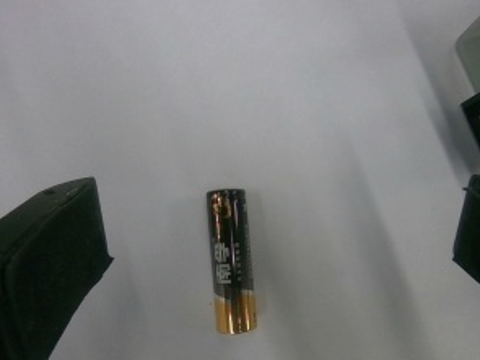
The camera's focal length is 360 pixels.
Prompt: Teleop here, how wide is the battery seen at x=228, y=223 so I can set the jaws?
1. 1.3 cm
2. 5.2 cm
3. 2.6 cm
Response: 1. 1.3 cm

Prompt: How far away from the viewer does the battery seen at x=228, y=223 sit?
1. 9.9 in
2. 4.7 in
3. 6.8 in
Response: 2. 4.7 in

